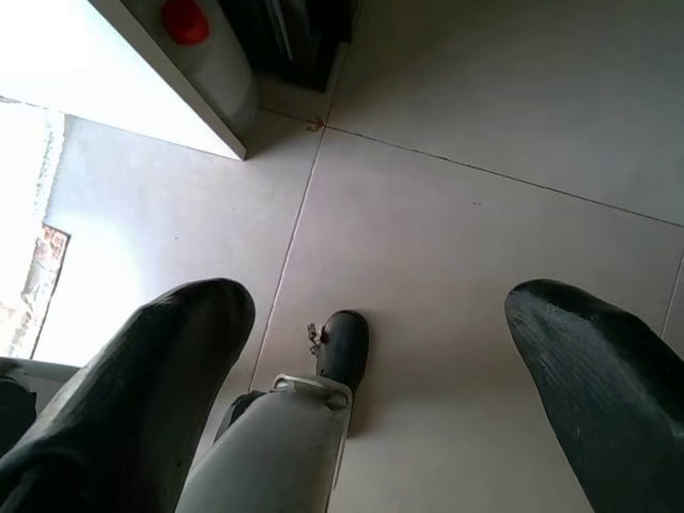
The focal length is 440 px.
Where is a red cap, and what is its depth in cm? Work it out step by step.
Position in the image: (187, 20)
Endpoints: (162, 22), (208, 22)
Apparent size = 208 − 162 = 46 px
Actual size ≈ 4.8 cm
Depth = focal length × actual size / apparent size = 440 × 4.8 / 46 = 45.9 cm
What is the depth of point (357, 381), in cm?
65.6
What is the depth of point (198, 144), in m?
0.638
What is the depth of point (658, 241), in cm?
68.3
